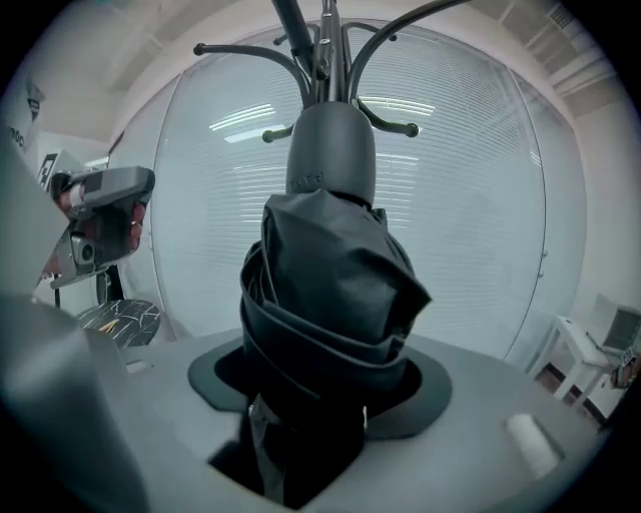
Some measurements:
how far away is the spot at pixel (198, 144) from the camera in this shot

It's about 0.538 m away.

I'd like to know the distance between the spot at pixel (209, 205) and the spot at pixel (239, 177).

About 0.206 m apart.

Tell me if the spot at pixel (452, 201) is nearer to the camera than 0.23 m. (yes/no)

No

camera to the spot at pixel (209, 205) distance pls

Looks like 0.590 m.

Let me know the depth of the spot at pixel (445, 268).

Depth: 0.529 m.

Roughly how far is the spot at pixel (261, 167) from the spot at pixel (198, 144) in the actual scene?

I get 0.440 m.

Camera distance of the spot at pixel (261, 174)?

Somewhere near 0.531 m.

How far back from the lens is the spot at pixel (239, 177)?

0.542 m, roughly.

